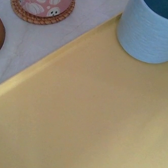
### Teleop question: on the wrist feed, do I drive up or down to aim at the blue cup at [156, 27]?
up

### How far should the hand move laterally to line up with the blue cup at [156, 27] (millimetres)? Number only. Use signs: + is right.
85

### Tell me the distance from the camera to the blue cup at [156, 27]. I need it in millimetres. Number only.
227

